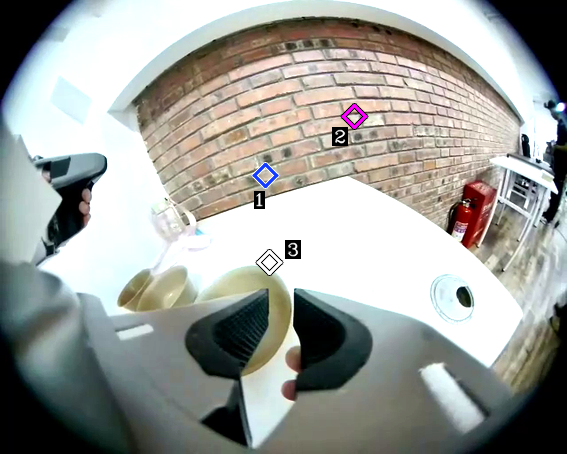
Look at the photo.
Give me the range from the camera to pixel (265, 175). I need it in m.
0.503 m or so.
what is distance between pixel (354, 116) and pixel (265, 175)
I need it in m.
That's roughly 0.420 m.
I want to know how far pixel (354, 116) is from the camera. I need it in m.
About 0.388 m from the camera.
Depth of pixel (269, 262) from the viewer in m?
Estimated at 0.235 m.
